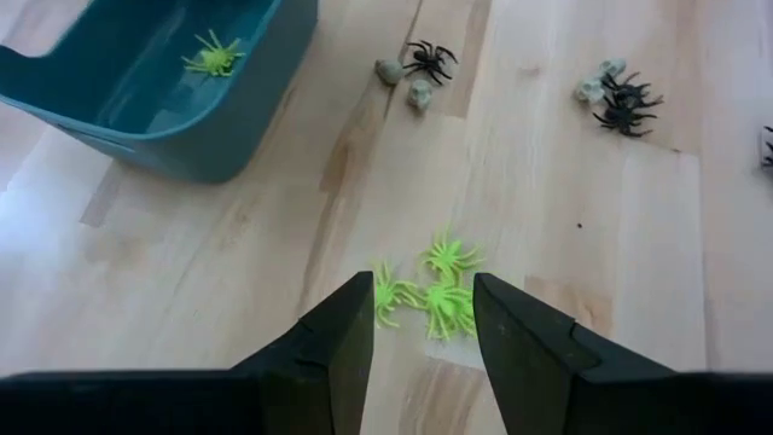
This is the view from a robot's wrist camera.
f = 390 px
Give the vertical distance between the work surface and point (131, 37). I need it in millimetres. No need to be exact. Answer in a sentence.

Measured up from the work surface, point (131, 37) is at 15 mm.

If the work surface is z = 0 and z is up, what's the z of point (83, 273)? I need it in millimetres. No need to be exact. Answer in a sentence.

Measured up from the work surface, point (83, 273) is at 0 mm.

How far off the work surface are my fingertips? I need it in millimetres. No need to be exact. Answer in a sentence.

The fingertips are 74 mm off the work surface.

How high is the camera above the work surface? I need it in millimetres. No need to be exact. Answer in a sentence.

The lens's height over the work surface is 183 mm.

